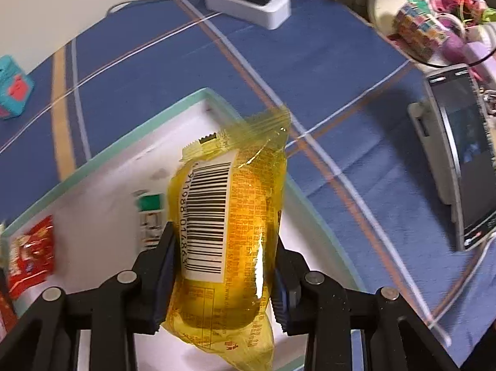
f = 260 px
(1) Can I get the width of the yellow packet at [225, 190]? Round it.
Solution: 0.04 meters
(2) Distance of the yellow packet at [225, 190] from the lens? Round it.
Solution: 0.09 meters
